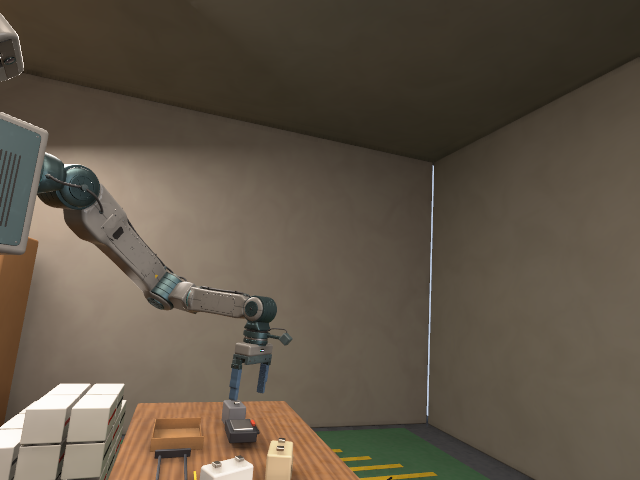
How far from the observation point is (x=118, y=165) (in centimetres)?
348.9

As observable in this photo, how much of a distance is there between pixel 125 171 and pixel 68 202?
292.6 centimetres

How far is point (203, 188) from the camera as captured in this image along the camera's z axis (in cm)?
371.7

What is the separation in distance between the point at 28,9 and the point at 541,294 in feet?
13.842

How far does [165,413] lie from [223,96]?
2875mm

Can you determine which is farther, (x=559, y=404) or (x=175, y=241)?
(x=175, y=241)

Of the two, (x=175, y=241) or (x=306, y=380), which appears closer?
(x=175, y=241)

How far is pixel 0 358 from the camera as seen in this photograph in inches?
104.23

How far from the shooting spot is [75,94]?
3445 millimetres

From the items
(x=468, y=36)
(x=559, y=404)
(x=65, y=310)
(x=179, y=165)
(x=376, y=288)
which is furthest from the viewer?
(x=376, y=288)

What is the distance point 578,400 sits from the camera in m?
2.686

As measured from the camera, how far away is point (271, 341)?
3.747m

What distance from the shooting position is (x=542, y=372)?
2972 millimetres

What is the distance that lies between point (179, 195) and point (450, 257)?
2.853 m

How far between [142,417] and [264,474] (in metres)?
0.601

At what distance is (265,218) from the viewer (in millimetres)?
3886

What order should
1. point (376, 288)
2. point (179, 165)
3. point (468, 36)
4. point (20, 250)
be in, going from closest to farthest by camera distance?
point (20, 250) < point (468, 36) < point (179, 165) < point (376, 288)

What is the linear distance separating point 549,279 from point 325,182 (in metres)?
2.279

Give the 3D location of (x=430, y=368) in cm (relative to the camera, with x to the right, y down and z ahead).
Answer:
(122.1, 142.0, 426.0)

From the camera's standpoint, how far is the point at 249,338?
0.986m

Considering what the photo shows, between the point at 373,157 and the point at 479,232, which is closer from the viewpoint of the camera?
the point at 479,232

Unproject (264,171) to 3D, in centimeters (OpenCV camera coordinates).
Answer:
(-56.8, -70.1, 394.6)

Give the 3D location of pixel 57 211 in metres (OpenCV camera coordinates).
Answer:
(-2.234, -0.243, 3.280)
